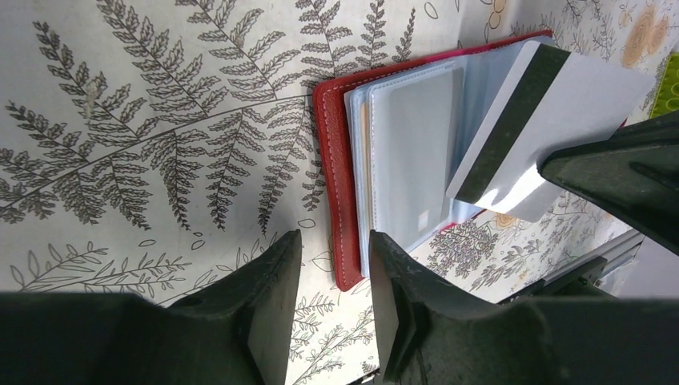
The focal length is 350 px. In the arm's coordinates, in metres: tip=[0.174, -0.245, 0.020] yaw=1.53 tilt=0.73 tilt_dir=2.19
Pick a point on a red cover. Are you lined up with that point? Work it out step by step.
Red cover: pixel (328, 92)
Going straight down, the gripper lands at: (321, 227)
Error right in the picture ≈ 0.002 m
Error up in the picture ≈ 0.060 m
Picture right, in the arm's axes = (cos(yaw), sin(yaw)) = (cos(1.53), sin(1.53)) = (0.041, 0.999)
Picture up, in the arm's axes = (-sin(yaw), cos(yaw)) = (-0.999, 0.041)
Move = error right * picture right + error up * picture up = 0.002 * (0.041, 0.999) + 0.060 * (-0.999, 0.041) = (-0.060, 0.004) m
Goal = tip + move = (0.174, -0.245) + (-0.060, 0.004) = (0.114, -0.241) m
Length of the move = sqrt((-0.060)^2 + 0.004^2) = 0.060 m
Lined up (within 0.02 m)? 0.060 >= 0.02, so no
